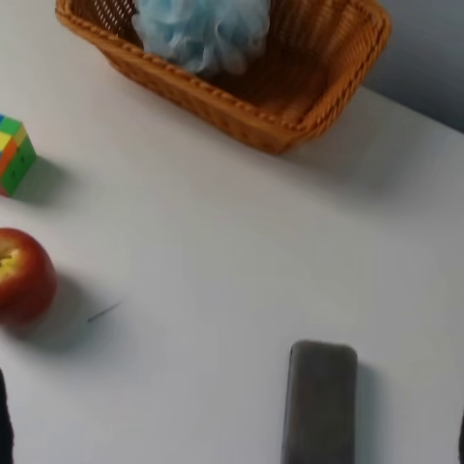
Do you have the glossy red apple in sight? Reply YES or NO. YES
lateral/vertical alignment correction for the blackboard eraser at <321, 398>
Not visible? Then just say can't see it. 0.081 meters right and 0.213 meters down.
